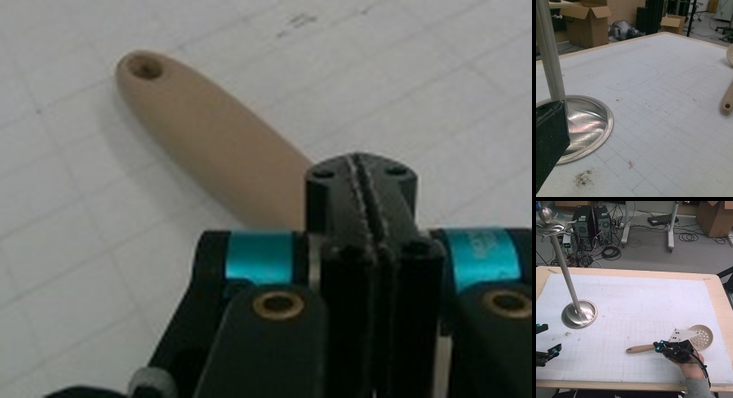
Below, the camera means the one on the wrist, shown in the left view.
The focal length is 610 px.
Which has more distance from the camera: the spot at pixel (4, 74) or the handle seen at (210, 138)?

the spot at pixel (4, 74)

Which has more distance from the camera: the spot at pixel (390, 298) or the spot at pixel (277, 90)?

the spot at pixel (277, 90)

What is the distance between the spot at pixel (469, 4) and the handle seen at (210, 138), measured point to point?

about 102mm

